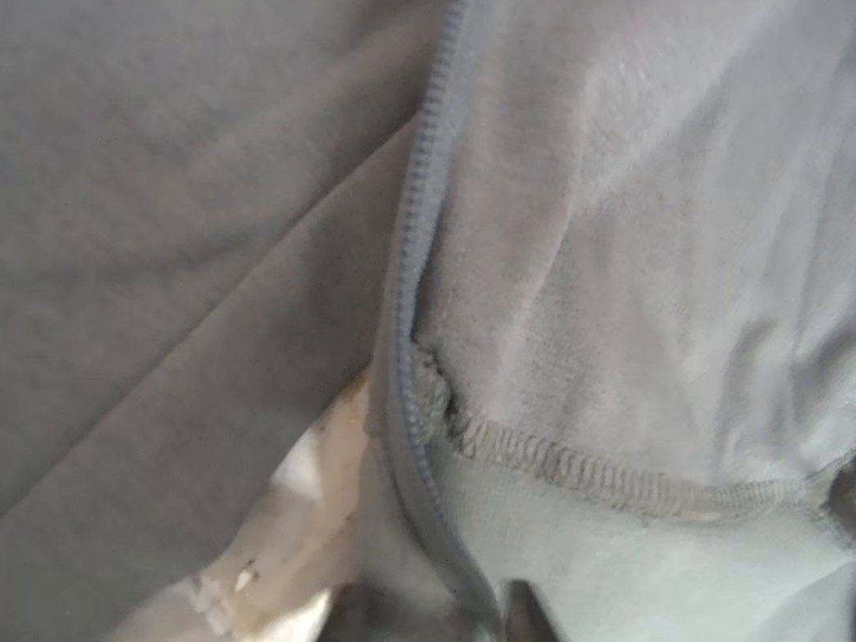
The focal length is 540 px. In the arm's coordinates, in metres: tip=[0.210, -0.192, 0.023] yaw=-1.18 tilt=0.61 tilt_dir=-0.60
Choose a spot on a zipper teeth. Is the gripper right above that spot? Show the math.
Zipper teeth: pixel (414, 248)
Going straight down, the gripper lands at: (408, 601)
Error right in the image ≈ 0.000 m
Error up in the image ≈ 0.061 m
Image right, in the arm's axes = (cos(yaw), sin(yaw)) = (cos(-1.18), sin(-1.18)) = (0.381, -0.925)
Image up, in the arm's axes = (-sin(yaw), cos(yaw)) = (0.925, 0.381)
Move = error right * image right + error up * image up = 0.000 * (0.381, -0.925) + 0.061 * (0.925, 0.381) = (0.056, 0.023) m
Goal = tip + move = (0.210, -0.192) + (0.056, 0.023) = (0.266, -0.169) m
Length of the move = sqrt(0.056^2 + 0.023^2) = 0.061 m
Lined up (within 0.02 m)? 0.061 >= 0.02, so no
